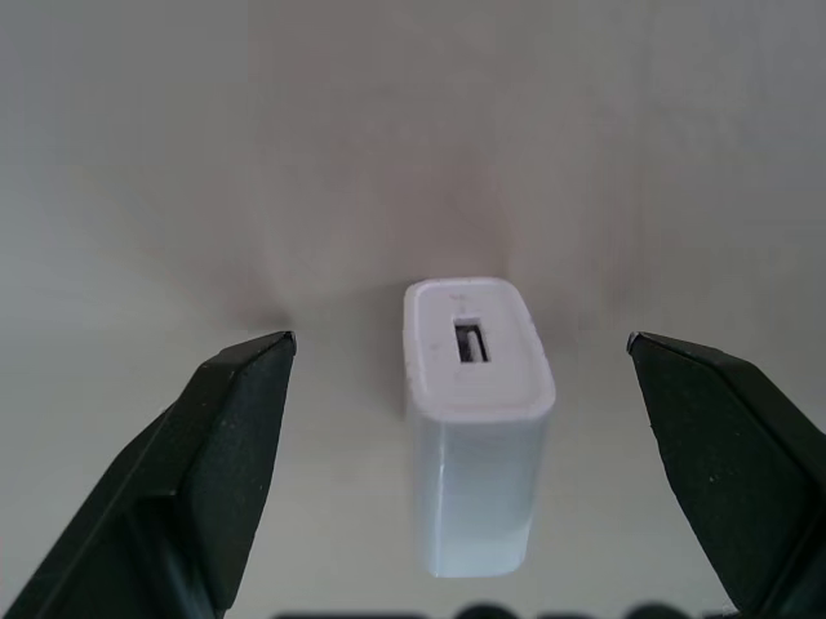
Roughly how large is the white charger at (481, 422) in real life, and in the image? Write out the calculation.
Real size ≈ 6.0 cm
Edges: (475, 279), (488, 575)
Size in pixels = √((488 - 475)² + (575 - 279)²) = 296 px
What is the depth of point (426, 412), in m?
0.081
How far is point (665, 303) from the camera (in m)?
0.108
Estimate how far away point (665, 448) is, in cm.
8.9
